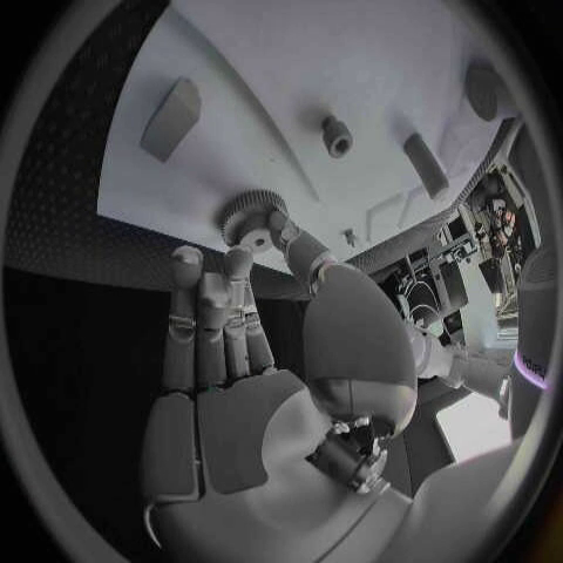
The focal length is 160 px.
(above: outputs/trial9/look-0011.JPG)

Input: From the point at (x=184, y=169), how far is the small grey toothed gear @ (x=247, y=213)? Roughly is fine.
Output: 5 centimetres
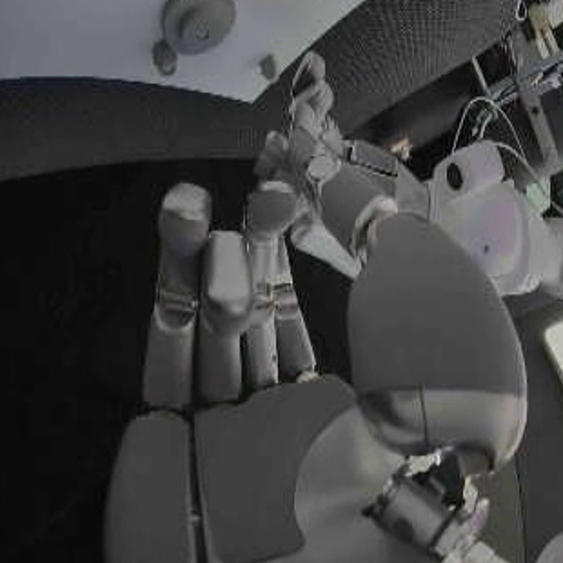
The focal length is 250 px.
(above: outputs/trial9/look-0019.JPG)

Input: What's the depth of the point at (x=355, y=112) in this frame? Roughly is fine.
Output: 50 centimetres
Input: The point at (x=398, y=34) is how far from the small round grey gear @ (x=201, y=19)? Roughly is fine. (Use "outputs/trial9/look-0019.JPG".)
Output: 29 centimetres
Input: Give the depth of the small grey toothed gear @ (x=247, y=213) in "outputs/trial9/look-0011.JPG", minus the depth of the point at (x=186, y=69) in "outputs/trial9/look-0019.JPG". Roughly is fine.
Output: -9 centimetres
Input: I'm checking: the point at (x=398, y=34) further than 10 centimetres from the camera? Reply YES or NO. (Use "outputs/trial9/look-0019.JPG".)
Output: YES
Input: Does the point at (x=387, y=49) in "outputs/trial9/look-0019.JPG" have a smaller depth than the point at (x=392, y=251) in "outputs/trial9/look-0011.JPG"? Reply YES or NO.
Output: YES
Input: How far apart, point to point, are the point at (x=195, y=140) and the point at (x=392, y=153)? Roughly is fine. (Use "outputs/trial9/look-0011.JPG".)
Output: 13 centimetres
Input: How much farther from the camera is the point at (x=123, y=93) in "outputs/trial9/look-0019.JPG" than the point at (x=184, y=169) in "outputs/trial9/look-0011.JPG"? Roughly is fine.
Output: 11 centimetres
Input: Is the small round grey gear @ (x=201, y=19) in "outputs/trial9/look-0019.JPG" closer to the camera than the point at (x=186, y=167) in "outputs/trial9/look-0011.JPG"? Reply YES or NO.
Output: NO
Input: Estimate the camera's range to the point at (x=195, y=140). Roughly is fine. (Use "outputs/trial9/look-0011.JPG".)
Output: 6 centimetres
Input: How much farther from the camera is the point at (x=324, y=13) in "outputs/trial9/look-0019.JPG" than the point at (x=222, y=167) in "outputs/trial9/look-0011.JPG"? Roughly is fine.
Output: 11 centimetres
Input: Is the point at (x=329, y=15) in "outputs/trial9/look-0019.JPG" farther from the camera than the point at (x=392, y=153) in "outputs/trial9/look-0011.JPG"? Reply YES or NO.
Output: YES
